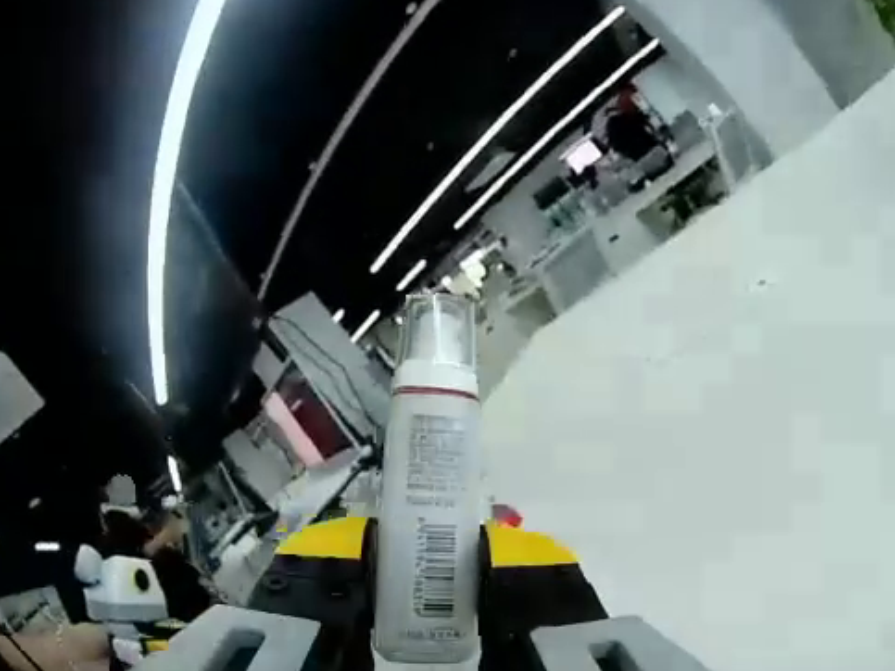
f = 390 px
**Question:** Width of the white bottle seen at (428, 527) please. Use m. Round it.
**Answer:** 0.03

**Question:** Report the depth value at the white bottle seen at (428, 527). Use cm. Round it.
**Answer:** 10

